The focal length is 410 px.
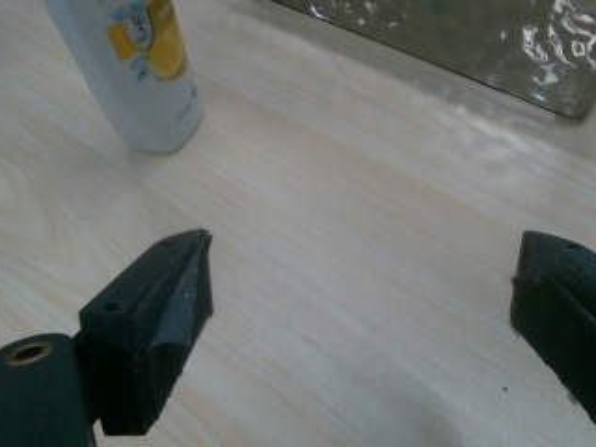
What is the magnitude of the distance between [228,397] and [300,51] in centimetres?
21.7

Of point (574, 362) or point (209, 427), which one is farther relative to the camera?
point (209, 427)

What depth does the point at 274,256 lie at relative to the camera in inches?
6.78

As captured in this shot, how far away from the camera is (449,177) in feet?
0.636

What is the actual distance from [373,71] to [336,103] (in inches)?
1.55

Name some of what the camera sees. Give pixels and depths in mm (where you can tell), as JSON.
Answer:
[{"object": "clear bin", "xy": [488, 43]}, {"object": "white bottle", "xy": [136, 71], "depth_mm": 173}]

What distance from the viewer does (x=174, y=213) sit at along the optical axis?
0.622ft

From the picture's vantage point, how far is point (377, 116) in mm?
224

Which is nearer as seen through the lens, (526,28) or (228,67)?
(526,28)

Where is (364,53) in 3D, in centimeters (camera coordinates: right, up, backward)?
(4.4, 11.2, -26.3)

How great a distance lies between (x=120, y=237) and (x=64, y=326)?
4.3 centimetres

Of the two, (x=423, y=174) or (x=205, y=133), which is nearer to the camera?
(x=423, y=174)

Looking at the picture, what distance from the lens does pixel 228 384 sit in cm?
14.2

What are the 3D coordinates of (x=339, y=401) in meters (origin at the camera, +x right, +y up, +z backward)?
(0.014, -0.060, -0.136)

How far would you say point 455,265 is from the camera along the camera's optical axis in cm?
16.5

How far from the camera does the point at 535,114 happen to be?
0.219m

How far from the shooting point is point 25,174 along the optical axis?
21.0 cm

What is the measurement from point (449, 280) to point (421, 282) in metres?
0.012
